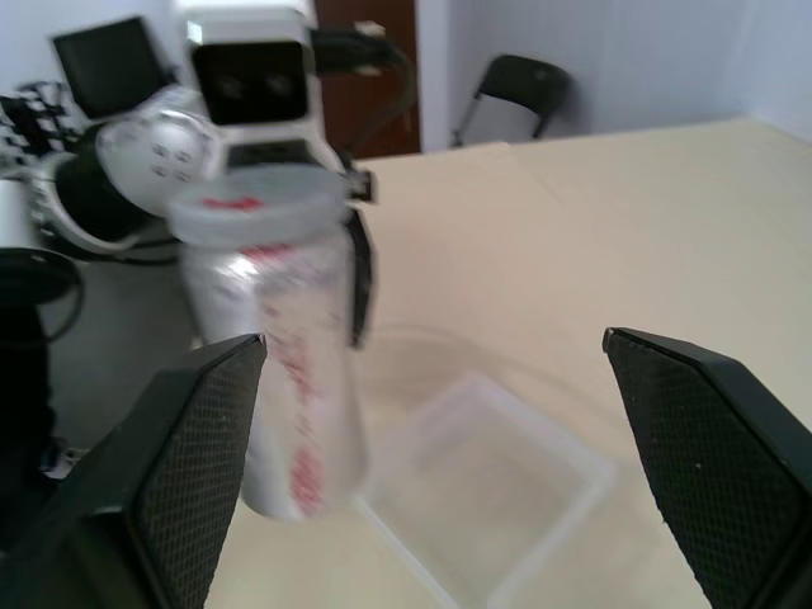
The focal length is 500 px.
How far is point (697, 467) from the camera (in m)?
0.072
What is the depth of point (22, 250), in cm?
28.5
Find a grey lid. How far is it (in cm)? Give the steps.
Position in the image: (263, 203)
Edge pixels: (167, 213), (345, 198)
Size in the image = √((345 − 167)² + (213 − 198)²) = 179 px
True size ≈ 4.9 cm
Depth = focal length × true size / size in the image = 500 × 4.9 / 179 = 13.7 cm
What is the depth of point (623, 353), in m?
0.096
